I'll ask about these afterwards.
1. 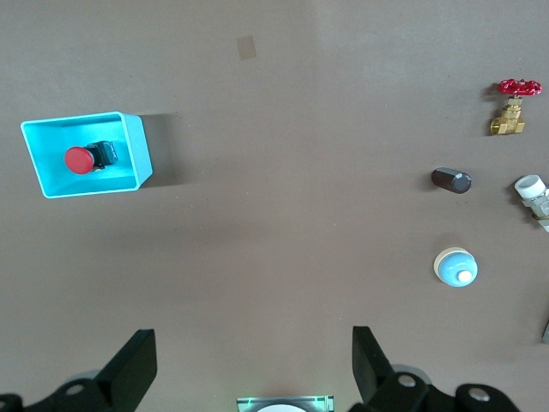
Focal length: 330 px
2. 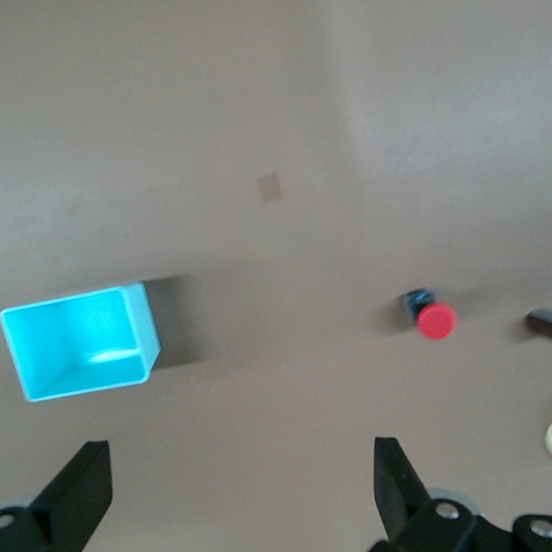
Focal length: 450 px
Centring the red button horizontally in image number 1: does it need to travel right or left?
right

